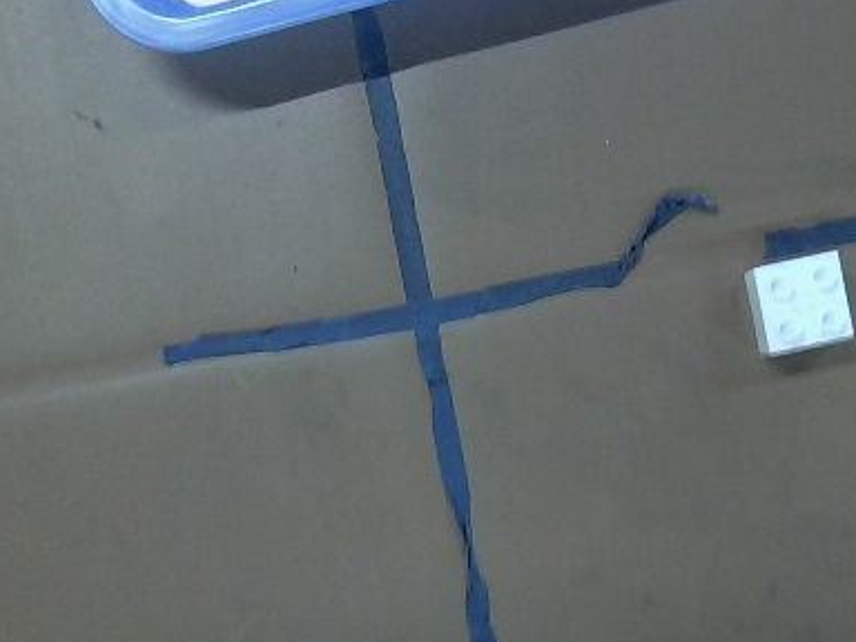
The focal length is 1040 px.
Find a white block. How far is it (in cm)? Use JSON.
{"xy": [799, 293], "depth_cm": 37.7}
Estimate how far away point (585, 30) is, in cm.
39.6
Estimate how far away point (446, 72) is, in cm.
39.7
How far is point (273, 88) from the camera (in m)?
0.398
